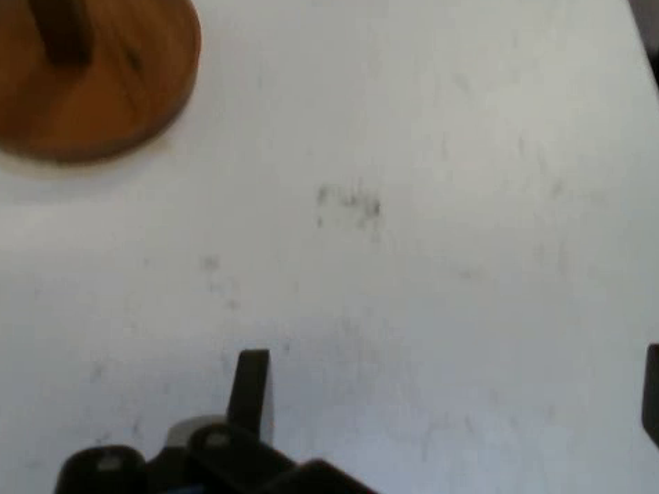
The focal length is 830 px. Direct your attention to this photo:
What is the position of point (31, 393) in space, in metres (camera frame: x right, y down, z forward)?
(-0.139, 0.069, 0.390)

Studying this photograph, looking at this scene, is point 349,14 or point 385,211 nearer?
point 385,211

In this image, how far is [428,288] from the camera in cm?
41.7

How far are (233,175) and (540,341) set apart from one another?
179 millimetres

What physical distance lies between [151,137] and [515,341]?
22.2 centimetres

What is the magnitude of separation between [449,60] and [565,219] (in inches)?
4.72

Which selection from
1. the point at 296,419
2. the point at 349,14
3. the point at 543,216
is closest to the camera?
the point at 296,419

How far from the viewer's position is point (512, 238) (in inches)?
16.95

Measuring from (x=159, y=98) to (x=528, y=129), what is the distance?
203mm

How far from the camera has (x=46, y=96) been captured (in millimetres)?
455

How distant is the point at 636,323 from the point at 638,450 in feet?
0.202

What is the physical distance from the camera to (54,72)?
462 mm

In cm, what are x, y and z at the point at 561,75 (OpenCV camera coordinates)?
(13.2, -9.8, 48.3)

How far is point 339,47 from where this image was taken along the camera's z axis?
0.493 metres

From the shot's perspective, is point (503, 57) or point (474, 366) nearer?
point (474, 366)

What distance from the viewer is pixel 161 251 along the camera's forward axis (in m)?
0.427

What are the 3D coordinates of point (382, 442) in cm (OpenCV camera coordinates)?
(2.4, 8.8, 38.0)

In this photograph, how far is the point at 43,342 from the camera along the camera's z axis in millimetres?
402

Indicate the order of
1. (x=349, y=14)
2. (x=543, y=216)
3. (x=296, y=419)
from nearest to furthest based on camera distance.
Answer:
(x=296, y=419), (x=543, y=216), (x=349, y=14)

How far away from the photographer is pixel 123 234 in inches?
16.96

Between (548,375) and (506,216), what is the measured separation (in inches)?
3.42

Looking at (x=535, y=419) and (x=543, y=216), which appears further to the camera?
(x=543, y=216)

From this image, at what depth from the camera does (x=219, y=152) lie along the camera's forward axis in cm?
45.6
